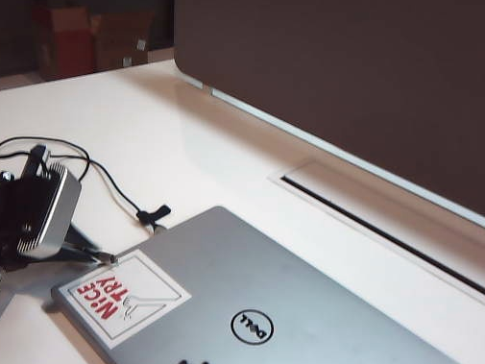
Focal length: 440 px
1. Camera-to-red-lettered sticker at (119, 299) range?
41.7 cm.
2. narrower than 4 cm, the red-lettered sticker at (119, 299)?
Nope.
